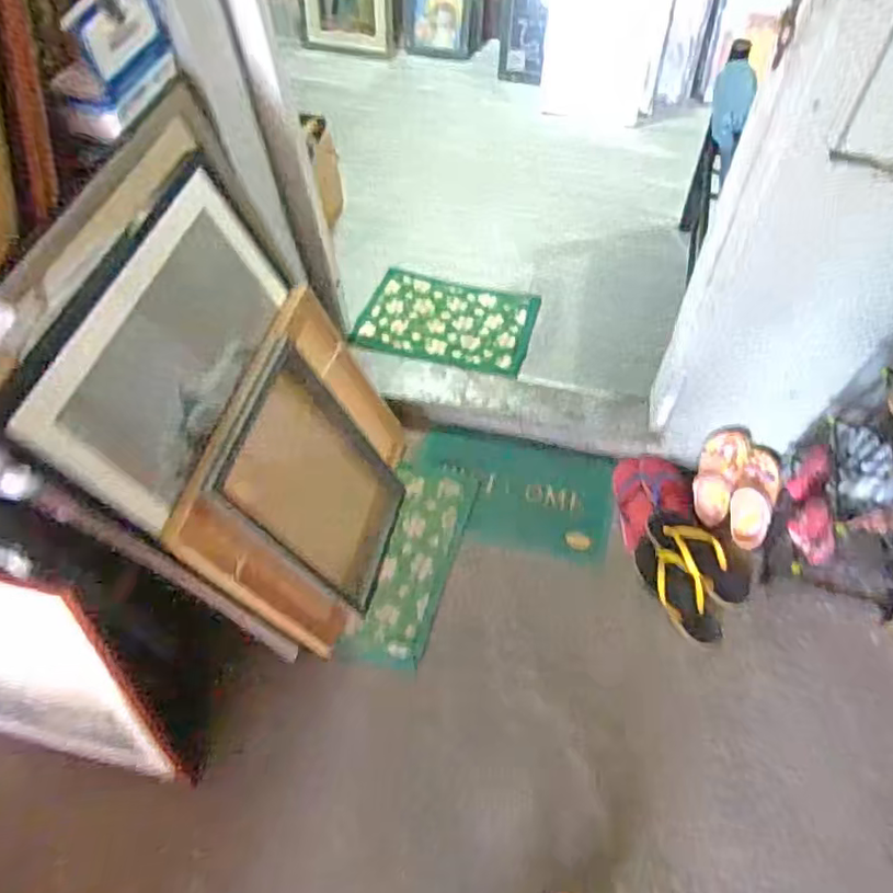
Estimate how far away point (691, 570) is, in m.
1.550
